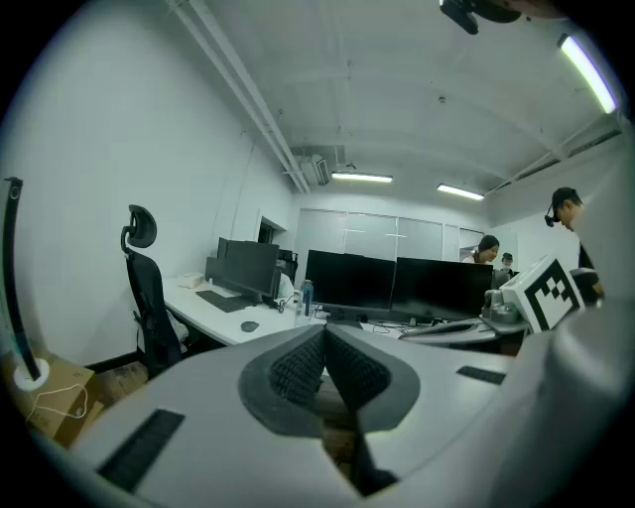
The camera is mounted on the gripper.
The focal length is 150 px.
> what depth is the spot at (267, 230) at
Use meters.
3.28
> What distance separates the spot at (438, 176) from the spot at (324, 309) (meters)?
4.15
> Which is at less depth: the spot at (236, 266) or the spot at (394, 158)?
spot at (236, 266)
> Say the depth of the spot at (438, 176). Use meters.
2.91
